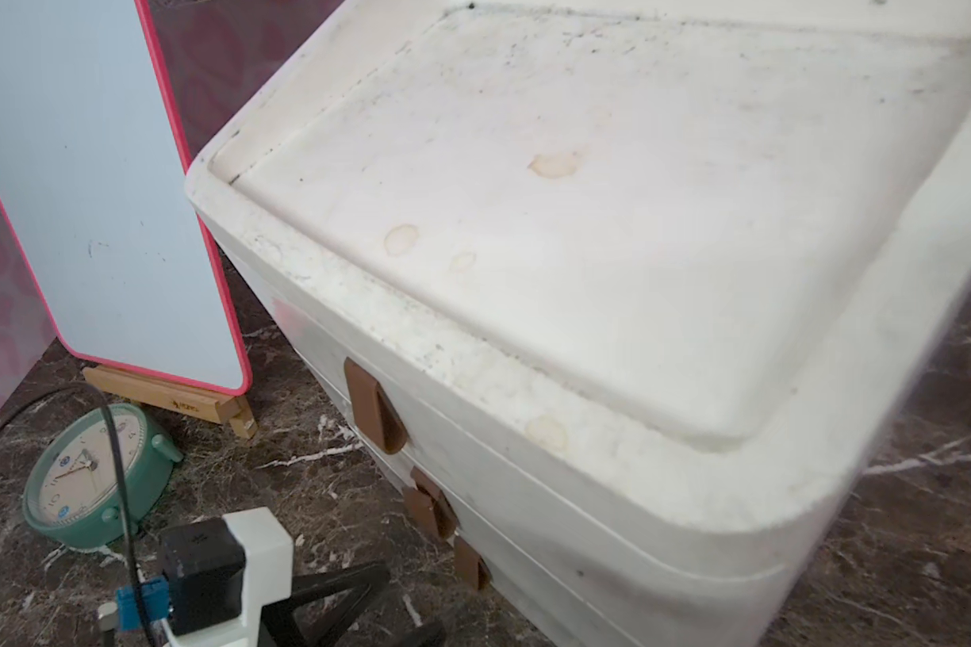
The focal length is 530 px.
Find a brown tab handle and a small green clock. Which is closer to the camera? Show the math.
Brown tab handle: pixel (378, 421), depth ~ 19.8 cm
Small green clock: pixel (71, 507), depth ~ 46.4 cm
Comparison: 19.8 < 46.4
Closer to the camera: brown tab handle
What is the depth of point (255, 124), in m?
0.25
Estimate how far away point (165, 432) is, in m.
0.53
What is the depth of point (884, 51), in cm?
16.9
